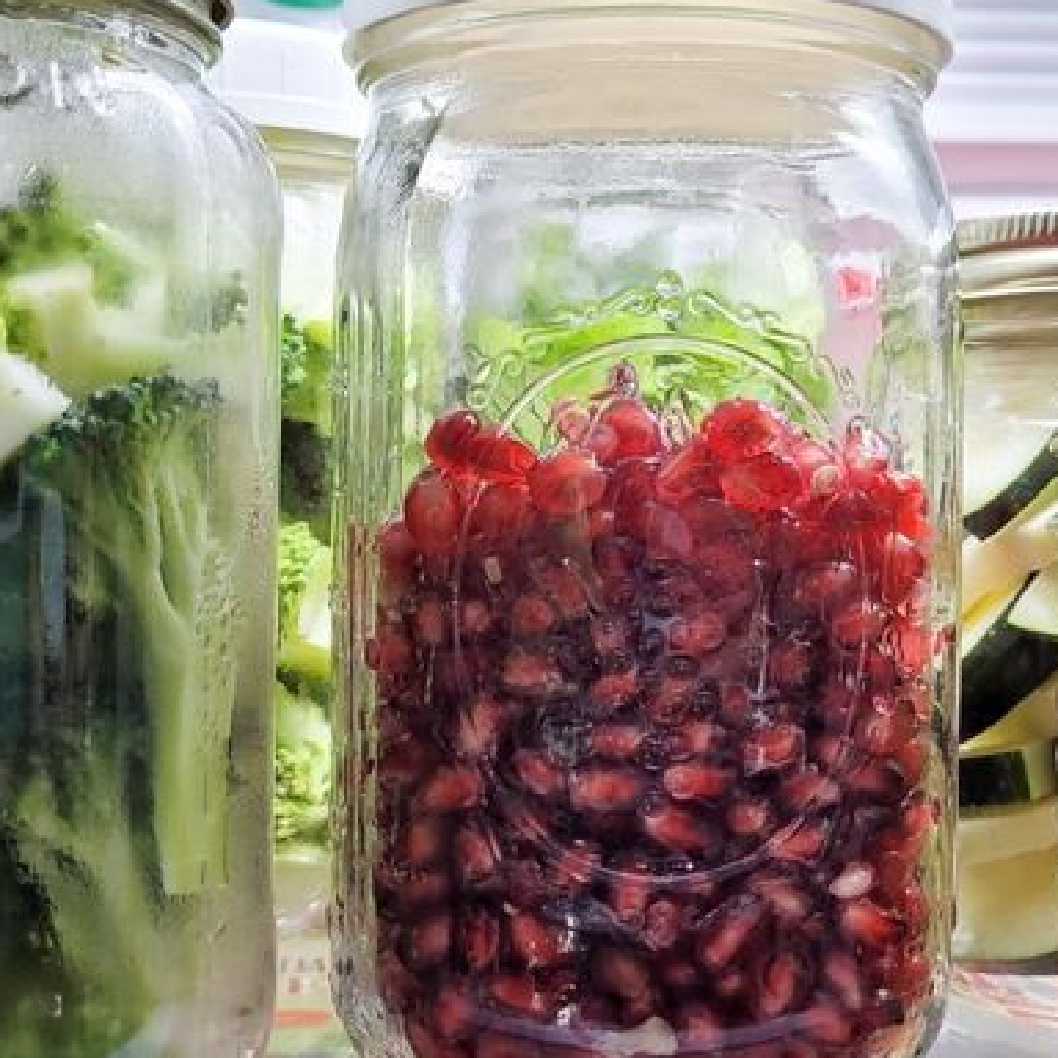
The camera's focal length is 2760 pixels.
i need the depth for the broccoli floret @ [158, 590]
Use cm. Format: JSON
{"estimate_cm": 45.4}
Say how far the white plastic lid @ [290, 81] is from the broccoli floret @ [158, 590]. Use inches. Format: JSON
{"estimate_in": 5.3}
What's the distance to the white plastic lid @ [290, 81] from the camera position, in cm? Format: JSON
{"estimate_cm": 54.5}
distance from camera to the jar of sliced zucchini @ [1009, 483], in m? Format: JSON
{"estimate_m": 0.553}
